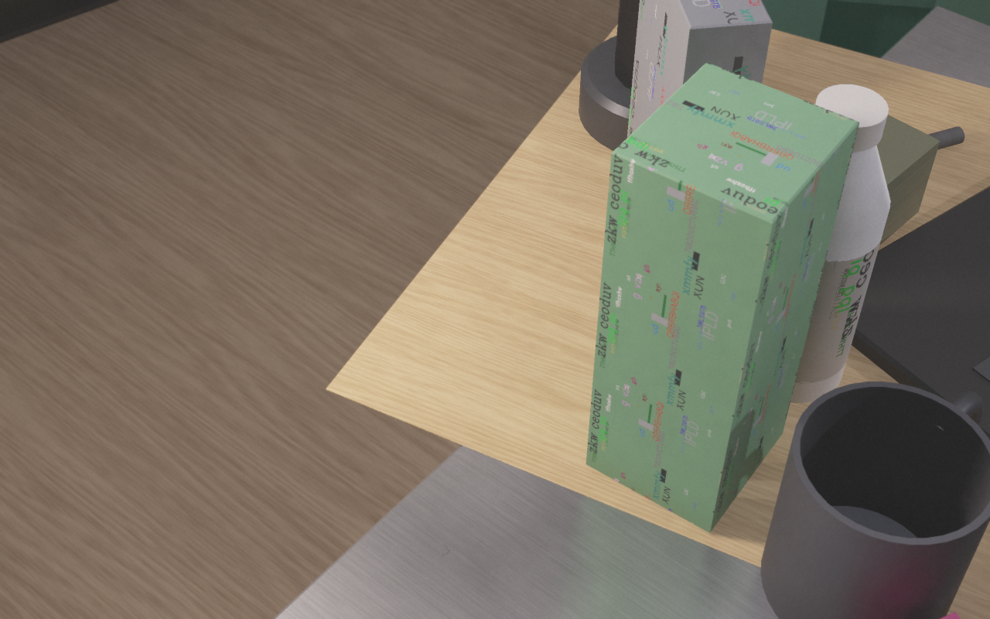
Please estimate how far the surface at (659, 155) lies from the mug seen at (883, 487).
20 centimeters
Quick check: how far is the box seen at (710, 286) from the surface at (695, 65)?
13 centimeters
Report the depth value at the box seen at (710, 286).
50 centimeters
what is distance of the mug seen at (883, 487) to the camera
59 centimeters
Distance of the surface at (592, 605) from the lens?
57 centimeters
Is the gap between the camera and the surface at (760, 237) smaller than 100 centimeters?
yep
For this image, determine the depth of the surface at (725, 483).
58 centimeters
